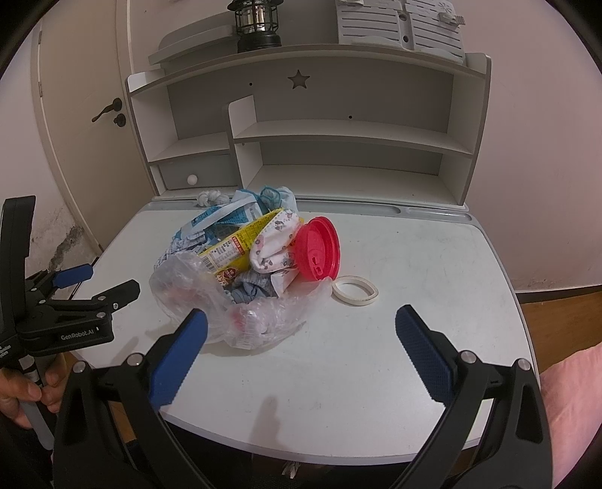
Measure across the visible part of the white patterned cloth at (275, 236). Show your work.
Actual span ≈ 6.9 cm
Edge pixels: (270, 272), (280, 212)
Apparent span = √((280 - 270)² + (272 - 212)²) = 61 px
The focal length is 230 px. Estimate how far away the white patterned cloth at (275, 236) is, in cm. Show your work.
Depth = focal length · actual span / apparent span = 230 · 6.9 / 61 = 26.0 cm
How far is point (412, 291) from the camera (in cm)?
27.7
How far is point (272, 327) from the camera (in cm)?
21.4
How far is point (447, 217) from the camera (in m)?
0.387
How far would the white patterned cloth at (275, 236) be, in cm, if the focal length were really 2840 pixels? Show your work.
Depth = focal length · actual span / apparent span = 2840 · 6.9 / 61 = 321.2 cm
